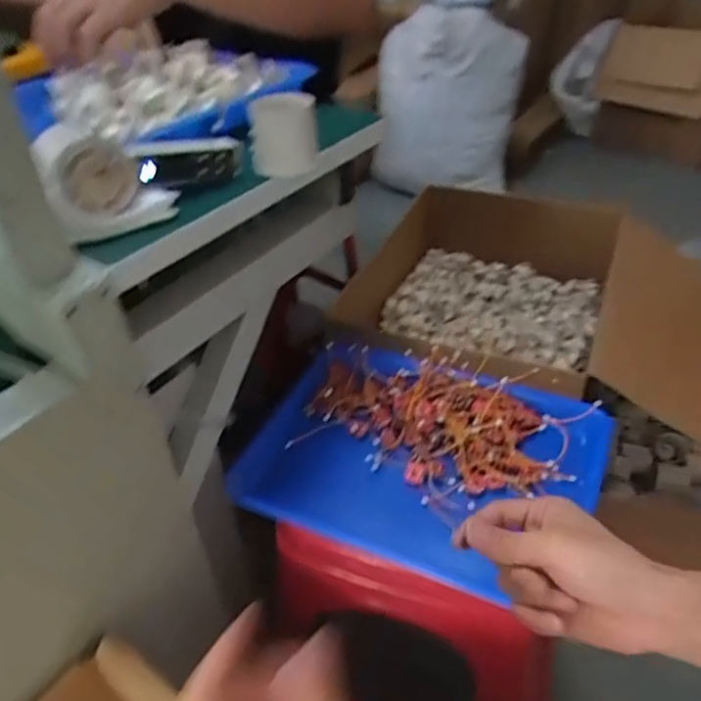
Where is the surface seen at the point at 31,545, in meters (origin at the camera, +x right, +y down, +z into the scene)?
(-0.285, 0.175, 0.548)

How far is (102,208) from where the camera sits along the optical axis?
0.446 meters

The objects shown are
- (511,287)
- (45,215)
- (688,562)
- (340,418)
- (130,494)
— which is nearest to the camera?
(45,215)

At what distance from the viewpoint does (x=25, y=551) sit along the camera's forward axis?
1.789ft

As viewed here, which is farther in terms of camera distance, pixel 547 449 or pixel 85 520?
pixel 547 449

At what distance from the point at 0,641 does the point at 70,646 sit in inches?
2.22

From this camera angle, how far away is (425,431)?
2.118ft

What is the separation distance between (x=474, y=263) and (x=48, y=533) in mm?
1063

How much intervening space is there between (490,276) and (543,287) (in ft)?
0.388

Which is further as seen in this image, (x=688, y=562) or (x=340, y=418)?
(x=688, y=562)

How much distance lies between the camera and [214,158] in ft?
1.638

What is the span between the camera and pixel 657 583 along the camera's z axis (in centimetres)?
36.6

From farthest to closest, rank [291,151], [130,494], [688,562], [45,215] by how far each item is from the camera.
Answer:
[688,562] → [130,494] → [291,151] → [45,215]

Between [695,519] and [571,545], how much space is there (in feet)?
2.327

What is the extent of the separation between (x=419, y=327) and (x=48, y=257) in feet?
2.953

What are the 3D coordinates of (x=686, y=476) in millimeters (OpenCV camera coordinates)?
(578, 216, 1053)

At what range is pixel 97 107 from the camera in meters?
0.616

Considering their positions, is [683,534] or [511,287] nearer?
[683,534]

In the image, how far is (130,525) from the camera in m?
0.573

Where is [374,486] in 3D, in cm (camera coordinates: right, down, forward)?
(2.4, 13.5, 60.9)

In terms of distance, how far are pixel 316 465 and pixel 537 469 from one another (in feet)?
0.717

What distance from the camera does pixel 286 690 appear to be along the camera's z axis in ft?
0.918

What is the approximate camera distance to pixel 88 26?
634 mm
